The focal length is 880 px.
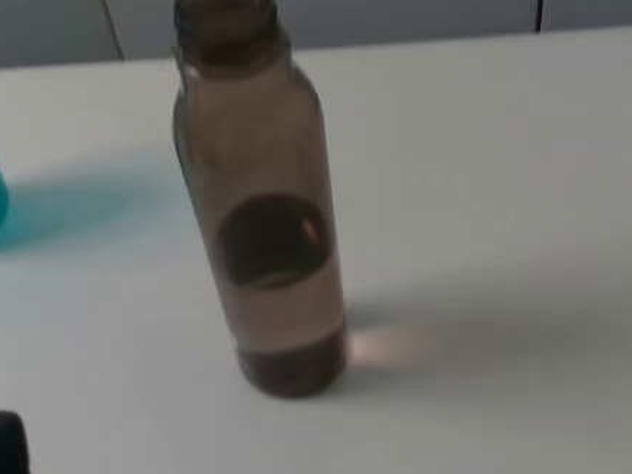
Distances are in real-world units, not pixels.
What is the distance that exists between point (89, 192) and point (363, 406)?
0.248 m

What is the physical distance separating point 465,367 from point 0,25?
58.0cm

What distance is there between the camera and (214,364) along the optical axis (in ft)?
1.601

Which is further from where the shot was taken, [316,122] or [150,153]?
[150,153]

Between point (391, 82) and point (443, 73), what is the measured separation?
1.58 inches

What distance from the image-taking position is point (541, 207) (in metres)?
0.550

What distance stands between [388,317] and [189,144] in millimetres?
189

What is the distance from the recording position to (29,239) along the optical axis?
566mm

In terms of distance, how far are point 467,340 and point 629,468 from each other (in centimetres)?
10.4

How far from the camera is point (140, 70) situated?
685 mm

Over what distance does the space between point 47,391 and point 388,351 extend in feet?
0.605

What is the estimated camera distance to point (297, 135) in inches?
14.11

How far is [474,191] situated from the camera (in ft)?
1.852

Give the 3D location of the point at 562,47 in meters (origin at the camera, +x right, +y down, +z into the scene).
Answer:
(0.188, -0.144, 0.666)

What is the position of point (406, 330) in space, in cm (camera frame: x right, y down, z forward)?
(5.0, 5.2, 49.2)

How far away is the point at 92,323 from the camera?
1.688 ft

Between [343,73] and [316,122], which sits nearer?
[316,122]

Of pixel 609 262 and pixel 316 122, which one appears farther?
pixel 609 262

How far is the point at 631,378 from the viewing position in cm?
46.0

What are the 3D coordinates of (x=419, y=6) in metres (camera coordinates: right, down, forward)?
(0.092, -0.205, 0.781)

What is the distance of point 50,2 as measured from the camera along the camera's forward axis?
811 millimetres
